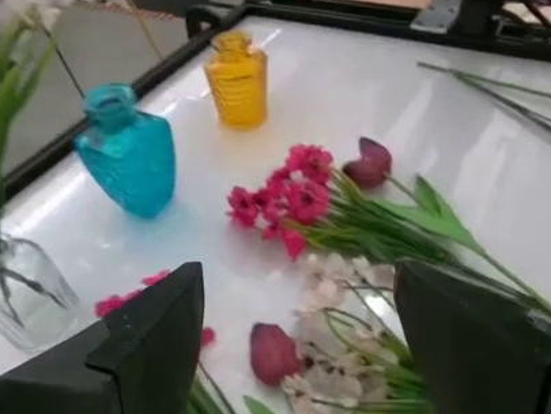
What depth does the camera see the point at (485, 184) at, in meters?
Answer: Somewhere near 0.454m.
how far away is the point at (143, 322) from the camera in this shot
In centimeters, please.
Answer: The camera is 7.2cm from the point at (143, 322).
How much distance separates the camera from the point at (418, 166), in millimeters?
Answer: About 479mm.
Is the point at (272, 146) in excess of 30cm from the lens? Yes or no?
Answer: Yes
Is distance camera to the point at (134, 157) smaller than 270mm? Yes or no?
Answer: No
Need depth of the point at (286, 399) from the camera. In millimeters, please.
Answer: Its depth is about 313mm.
